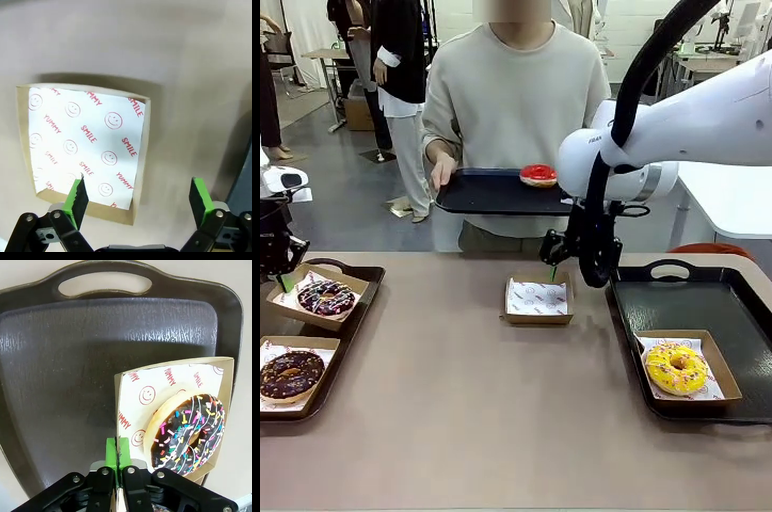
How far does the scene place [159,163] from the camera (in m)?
0.186

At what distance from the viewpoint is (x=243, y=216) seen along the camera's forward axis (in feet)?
0.258

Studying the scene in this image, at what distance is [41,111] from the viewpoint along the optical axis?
192mm

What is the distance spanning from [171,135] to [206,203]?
0.086 m

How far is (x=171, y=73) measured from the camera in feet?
0.503

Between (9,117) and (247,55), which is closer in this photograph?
(247,55)

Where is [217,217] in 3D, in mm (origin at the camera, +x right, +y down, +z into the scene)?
(46, 46, 81)

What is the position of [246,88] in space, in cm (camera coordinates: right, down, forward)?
(10.4, -3.3, 14.1)

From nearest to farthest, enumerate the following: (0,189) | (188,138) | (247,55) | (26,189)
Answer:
1. (247,55)
2. (188,138)
3. (26,189)
4. (0,189)

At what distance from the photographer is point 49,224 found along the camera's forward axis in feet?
0.290

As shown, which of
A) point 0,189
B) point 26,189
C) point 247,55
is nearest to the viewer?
point 247,55

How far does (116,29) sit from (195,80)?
0.263 ft

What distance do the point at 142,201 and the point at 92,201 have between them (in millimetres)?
61

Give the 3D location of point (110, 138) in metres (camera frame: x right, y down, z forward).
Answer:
(-0.015, 0.012, 0.185)

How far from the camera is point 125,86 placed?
0.169 meters

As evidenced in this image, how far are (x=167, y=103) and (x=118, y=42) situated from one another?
0.068m

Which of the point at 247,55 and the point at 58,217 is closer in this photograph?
the point at 58,217

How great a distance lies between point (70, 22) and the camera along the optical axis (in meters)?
0.157

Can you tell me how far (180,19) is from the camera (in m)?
0.135

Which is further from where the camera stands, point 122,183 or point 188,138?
point 122,183

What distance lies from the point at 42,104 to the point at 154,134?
121 mm

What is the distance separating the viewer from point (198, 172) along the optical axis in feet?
0.589

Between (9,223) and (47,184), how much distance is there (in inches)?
10.06
